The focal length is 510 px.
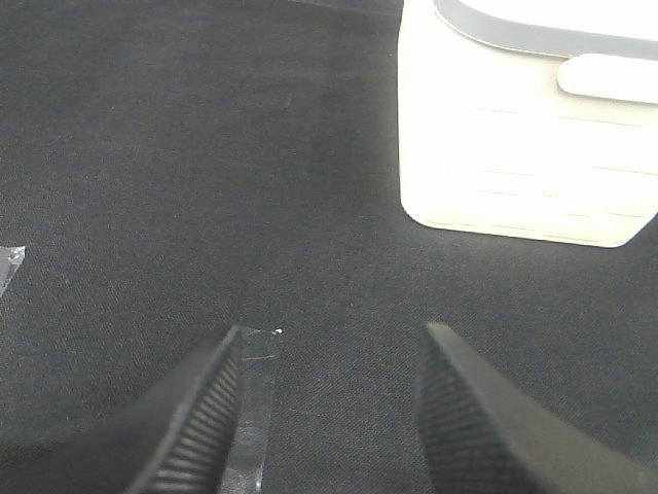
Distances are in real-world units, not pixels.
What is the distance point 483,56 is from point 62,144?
0.379 meters

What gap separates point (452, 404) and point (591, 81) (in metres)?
0.284

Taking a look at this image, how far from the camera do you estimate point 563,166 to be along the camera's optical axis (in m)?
0.384

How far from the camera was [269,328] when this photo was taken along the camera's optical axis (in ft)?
1.262

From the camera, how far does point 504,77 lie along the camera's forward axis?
0.329 meters

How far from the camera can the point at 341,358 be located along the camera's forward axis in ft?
1.231

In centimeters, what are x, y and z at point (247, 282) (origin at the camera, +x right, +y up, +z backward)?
(-6.5, -4.2, -40.8)

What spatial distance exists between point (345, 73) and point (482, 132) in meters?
0.267

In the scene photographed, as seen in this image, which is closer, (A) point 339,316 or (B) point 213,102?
(A) point 339,316

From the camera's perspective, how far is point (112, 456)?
0.070 metres

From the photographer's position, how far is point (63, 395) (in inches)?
13.42

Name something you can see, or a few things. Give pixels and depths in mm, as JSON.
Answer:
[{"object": "white bin", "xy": [514, 135], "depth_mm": 365}]

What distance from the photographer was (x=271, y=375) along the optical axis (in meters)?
0.362

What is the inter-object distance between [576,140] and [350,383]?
0.233m

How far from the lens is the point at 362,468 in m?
0.330

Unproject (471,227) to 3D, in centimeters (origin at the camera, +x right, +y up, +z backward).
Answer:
(12.5, 0.1, -45.5)

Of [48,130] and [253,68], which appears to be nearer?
[48,130]

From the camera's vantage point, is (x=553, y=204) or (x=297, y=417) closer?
(x=297, y=417)
